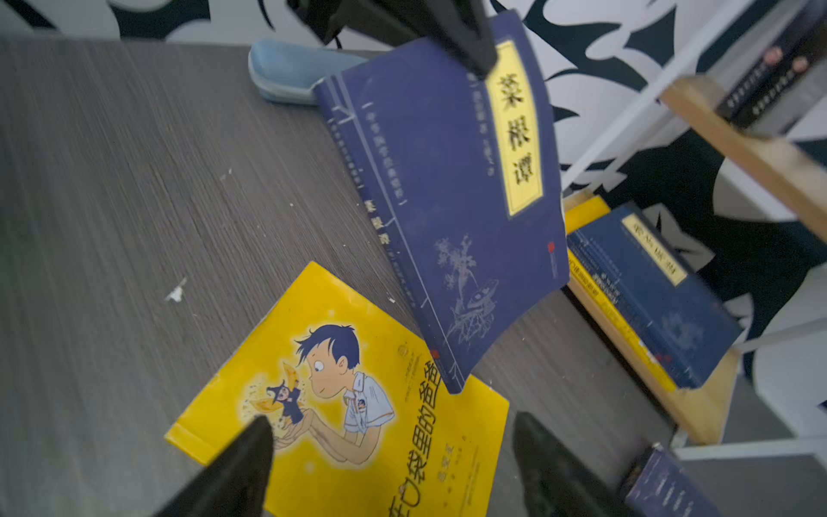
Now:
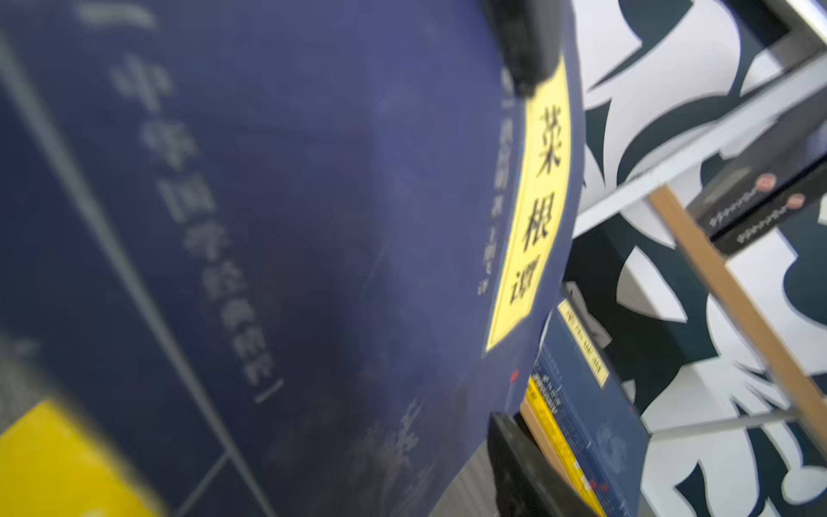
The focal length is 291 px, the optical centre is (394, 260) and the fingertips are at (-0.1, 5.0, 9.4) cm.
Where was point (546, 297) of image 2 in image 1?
[551, 182]
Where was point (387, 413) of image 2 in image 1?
[452, 235]
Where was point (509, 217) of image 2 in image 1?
[493, 133]
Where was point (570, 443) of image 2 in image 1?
[633, 326]
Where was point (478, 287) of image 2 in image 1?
[487, 171]
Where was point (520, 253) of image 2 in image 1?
[511, 152]
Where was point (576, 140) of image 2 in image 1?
[535, 85]
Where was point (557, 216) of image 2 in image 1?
[533, 128]
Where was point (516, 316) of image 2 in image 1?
[529, 194]
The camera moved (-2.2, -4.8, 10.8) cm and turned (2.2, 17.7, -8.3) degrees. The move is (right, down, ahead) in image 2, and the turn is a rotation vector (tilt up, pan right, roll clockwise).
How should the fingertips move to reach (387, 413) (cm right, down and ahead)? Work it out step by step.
Match in image 1: (452, 235)
Lens distortion: small
With the camera's turn undone = (452, 235) rotated by (-2.2, -17.7, 8.3) degrees = (364, 249)
Disparity in y = 249 - 413 = -164 px
Pixels from centre = 249 - 260 = -11 px
Depth = (focal length × move down - pixels from centre × move ahead) / disparity = (291 × (-4.8) - (-11) × 10.8) / (-164) = (-1396.8 - (-118.8)) / (-164) = -1278 / (-164) = 7.8 cm
Right of the camera ≈ -0.2 cm
Down from the camera ≈ 3.8 cm
Offset = (right, down, depth) - fingertips = (-0.2, 3.8, 7.8) - (-0.1, 5.0, 9.4) = (-0.1, -1.2, -1.6) cm
Is that point where the fingertips would close? no
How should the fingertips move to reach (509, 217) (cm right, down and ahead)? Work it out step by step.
Match in image 1: (493, 133)
Lens distortion: small
With the camera's turn undone = (493, 133) rotated by (-2.2, -17.7, 8.3) degrees = (414, 161)
Disparity in x = 414 - 509 = -95 px
Pixels from centre = 414 - 394 = 20 px
Depth = (focal length × move right - pixels from centre × move ahead) / disparity = (291 × (-2.2) - 20 × 10.8) / (-95) = (-640.2 - 216) / (-95) = -856.2 / (-95) = 9.0 cm
Right of the camera = (x - centre x) × depth / focal length = (509 - 394) × 9.0 / 291 = 3.6 cm
Down from the camera = (y - centre y) × depth / focal length = (217 - 260) × 9.0 / 291 = -1.3 cm
Offset = (right, down, depth) - fingertips = (3.6, -1.3, 9.0) - (-0.1, 5.0, 9.4) = (3.7, -6.3, -0.4) cm
Is that point where the fingertips would close? no
